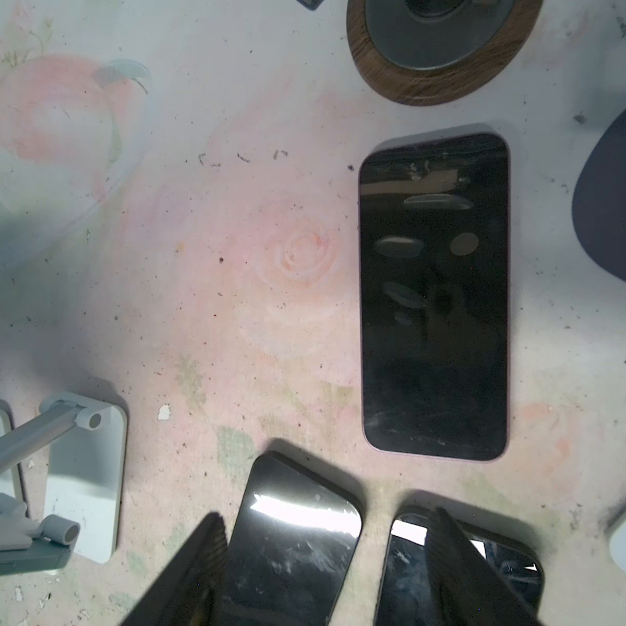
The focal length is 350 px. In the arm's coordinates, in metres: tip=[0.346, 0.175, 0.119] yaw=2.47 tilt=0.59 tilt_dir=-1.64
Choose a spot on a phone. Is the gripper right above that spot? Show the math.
Phone: at (435, 188)
Where the gripper would land: (382, 430)
Gap right in the image ≈ 0.028 m
Gap up in the image ≈ 0.114 m
Image right, in the arm's axes = (cos(yaw), sin(yaw)) = (cos(2.47), sin(2.47)) = (-0.783, 0.622)
Image up, in the arm's axes = (-sin(yaw), cos(yaw)) = (-0.622, -0.783)
Move = gap right · image right + gap up · image up = 0.028 · (-0.783, 0.622) + 0.114 · (-0.622, -0.783) = (-0.093, -0.072) m
Target = tip + move = (0.346, 0.175) + (-0.093, -0.072) = (0.253, 0.103) m
Distance to move = √((-0.093)² + (-0.072)²) = 0.118 m
Lined up (within 0.02 m)? 0.118 ≥ 0.02, so no
